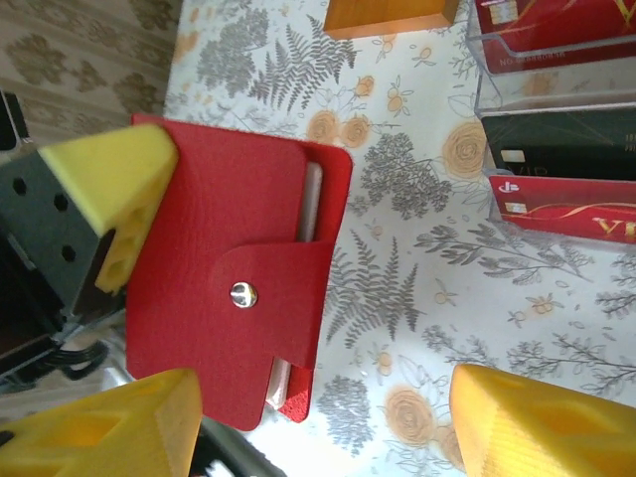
How far is the card holder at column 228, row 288 from where the picture was taken, in inches? Number only.
5.4
Sideways distance, fingertips to the card holder, in inches?
1.3 to the left
